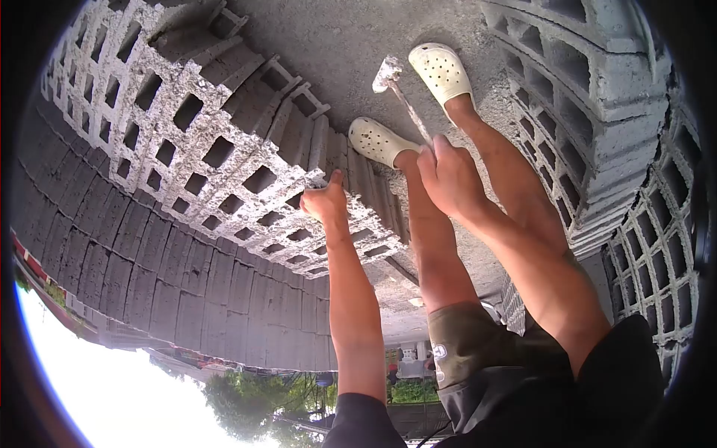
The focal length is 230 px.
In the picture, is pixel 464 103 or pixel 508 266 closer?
pixel 508 266

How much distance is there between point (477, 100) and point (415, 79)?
19.3cm

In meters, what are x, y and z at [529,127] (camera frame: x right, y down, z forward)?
(0.449, -0.245, 0.447)

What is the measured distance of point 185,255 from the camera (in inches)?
24.83

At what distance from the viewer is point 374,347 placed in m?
0.286

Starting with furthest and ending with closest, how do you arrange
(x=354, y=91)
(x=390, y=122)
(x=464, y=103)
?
(x=390, y=122)
(x=354, y=91)
(x=464, y=103)

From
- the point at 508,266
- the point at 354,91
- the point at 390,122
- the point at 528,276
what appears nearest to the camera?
the point at 528,276

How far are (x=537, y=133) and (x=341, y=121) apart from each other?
528 mm

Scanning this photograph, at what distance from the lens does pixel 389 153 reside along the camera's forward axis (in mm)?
595

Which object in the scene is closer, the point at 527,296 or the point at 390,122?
the point at 527,296

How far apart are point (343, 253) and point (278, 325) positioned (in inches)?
29.45

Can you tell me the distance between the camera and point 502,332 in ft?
1.005

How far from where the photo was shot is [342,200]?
41.3 centimetres

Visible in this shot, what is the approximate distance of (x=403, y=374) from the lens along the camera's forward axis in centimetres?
504.0

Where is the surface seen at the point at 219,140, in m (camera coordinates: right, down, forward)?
(-0.242, -0.136, 0.323)

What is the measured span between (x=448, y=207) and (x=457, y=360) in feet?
0.841

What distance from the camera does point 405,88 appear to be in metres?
0.505

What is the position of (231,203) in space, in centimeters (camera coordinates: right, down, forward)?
(-30.5, -3.9, 47.8)

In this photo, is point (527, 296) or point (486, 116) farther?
point (486, 116)

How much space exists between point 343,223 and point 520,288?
0.300 metres

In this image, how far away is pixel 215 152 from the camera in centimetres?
34.1

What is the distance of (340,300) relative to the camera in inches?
12.99

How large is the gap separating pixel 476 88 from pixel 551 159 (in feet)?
0.903
